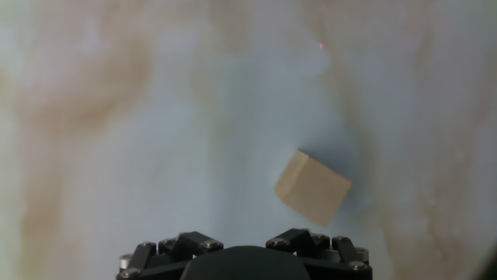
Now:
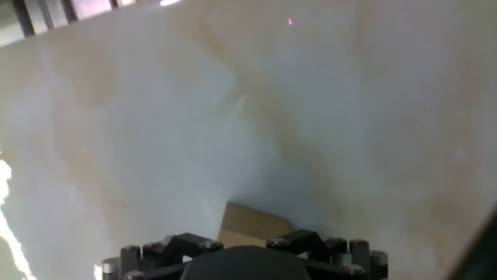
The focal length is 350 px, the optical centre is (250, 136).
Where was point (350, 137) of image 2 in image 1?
[393, 124]
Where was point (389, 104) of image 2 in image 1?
[424, 109]
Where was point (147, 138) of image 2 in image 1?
[256, 85]
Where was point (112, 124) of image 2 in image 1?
[235, 69]
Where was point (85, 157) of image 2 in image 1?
[208, 87]
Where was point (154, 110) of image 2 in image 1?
[267, 67]
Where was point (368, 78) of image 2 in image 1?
[415, 87]
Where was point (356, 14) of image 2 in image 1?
[418, 42]
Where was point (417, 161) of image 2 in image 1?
[431, 152]
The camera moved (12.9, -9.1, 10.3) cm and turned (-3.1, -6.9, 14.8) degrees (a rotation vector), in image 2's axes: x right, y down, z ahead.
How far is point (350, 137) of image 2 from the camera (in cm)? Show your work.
Match in image 1: (393, 124)
Lens distortion: small
Corrected for the turn = (393, 124) rotated by (3.1, 6.9, -14.8) degrees = (435, 60)
Parallax in x = 435 - 350 = 85 px
Pixels from centre = 435 - 250 = 185 px
Depth = (focal length * move right - pixels from centre * move ahead) / parallax = (350 * 12.9 - 185 * 10.3) / 85 = (4515 - 1905.5) / 85 = 2609.5 / 85 = 30.7 cm
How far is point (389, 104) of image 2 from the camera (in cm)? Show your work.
Match in image 1: (424, 109)
Lens distortion: small
Corrected for the turn = (424, 109) rotated by (3.1, 6.9, -14.8) degrees = (465, 35)
Parallax in x = 465 - 389 = 76 px
Pixels from centre = 465 - 250 = 215 px
Depth = (focal length * move right - pixels from centre * move ahead) / parallax = (350 * 12.9 - 215 * 10.3) / 76 = (4515 - 2214.5) / 76 = 2300.5 / 76 = 30.3 cm
